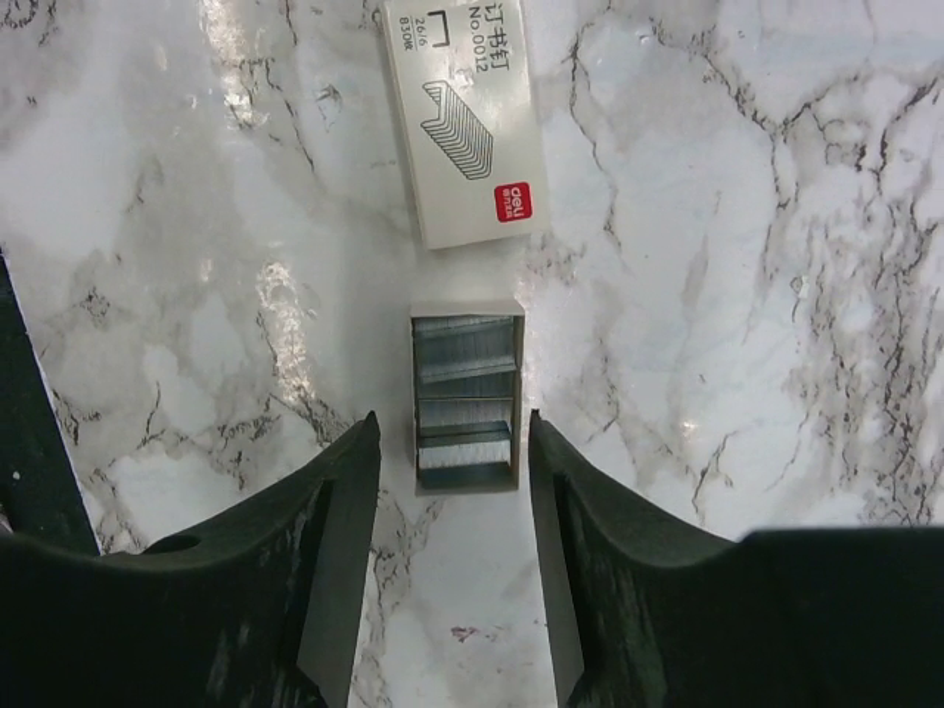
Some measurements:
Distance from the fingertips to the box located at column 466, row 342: 1 in.
